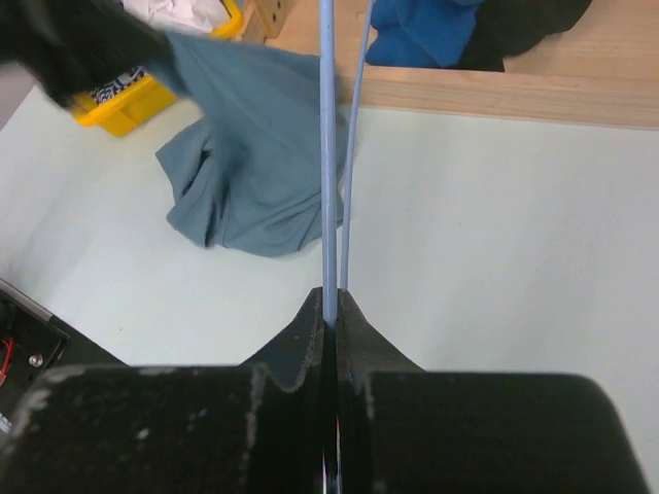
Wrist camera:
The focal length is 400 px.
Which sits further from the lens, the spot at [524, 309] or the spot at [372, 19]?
spot at [372, 19]
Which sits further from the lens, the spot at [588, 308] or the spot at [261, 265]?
spot at [261, 265]
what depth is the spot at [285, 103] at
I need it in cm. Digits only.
38.0
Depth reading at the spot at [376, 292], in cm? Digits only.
41.1
